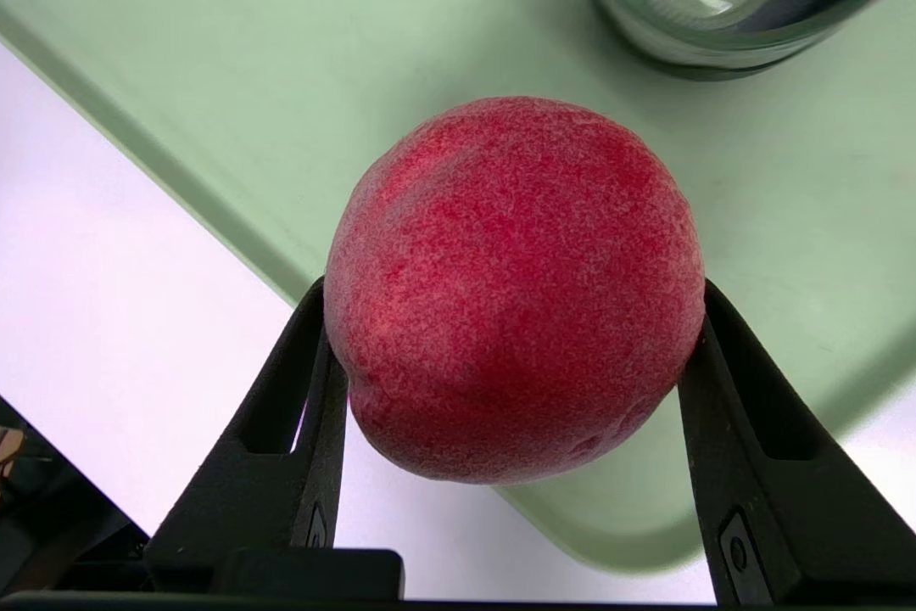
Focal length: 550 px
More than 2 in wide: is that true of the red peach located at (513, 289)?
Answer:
Yes.
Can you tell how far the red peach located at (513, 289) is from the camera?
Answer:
8.2 cm.
